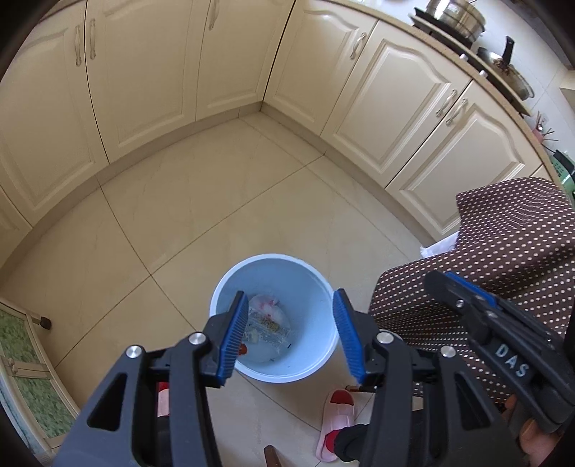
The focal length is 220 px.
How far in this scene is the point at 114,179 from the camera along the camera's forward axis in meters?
0.67

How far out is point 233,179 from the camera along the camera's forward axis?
0.84m

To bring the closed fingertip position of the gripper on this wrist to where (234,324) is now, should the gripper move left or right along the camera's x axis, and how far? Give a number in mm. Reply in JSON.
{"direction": "left", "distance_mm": 25}

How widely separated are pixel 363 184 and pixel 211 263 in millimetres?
794

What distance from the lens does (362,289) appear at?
0.77 m

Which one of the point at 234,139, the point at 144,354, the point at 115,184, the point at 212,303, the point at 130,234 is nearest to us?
the point at 144,354

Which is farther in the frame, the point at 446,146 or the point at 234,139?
the point at 234,139

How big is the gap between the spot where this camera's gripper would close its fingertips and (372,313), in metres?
0.37

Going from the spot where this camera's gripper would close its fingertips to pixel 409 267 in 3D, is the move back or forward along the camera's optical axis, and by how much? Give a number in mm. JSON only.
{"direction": "forward", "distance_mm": 239}

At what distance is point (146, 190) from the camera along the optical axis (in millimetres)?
697

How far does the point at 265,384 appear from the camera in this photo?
0.53 meters

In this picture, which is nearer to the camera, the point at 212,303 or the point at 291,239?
the point at 212,303

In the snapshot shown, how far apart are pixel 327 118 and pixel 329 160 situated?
0.737 ft

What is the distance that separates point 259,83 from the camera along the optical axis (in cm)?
93.7

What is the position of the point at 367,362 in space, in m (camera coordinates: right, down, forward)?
(0.028, 0.044, 0.068)

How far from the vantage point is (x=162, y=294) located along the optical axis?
0.56m

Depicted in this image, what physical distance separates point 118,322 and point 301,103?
1.18 m

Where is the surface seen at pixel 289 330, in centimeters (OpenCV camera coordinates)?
(0.1, 25.3, 58.4)

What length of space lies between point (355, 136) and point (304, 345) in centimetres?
86.6

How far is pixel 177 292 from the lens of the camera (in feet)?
1.90

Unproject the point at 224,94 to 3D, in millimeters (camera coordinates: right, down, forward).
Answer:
(-301, -677, 835)

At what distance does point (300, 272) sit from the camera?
458 millimetres

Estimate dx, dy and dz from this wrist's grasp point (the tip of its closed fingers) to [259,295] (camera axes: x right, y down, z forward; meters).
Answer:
(-0.082, 0.115, 0.456)

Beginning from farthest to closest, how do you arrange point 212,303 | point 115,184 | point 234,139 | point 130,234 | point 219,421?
point 234,139
point 115,184
point 130,234
point 219,421
point 212,303

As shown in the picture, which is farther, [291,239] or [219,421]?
[291,239]

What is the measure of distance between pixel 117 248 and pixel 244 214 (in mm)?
471

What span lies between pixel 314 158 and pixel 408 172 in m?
0.46
